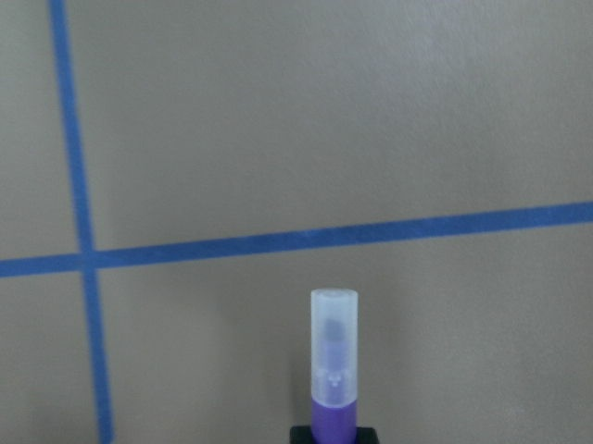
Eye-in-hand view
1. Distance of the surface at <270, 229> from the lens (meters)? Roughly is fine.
0.22
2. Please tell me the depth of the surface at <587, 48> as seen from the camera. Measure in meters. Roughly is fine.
0.20
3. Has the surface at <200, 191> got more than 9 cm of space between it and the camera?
Yep.
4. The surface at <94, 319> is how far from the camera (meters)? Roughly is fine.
0.24
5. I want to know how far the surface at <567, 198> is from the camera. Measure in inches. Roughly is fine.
8
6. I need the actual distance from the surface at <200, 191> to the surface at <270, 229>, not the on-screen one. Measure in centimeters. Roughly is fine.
4
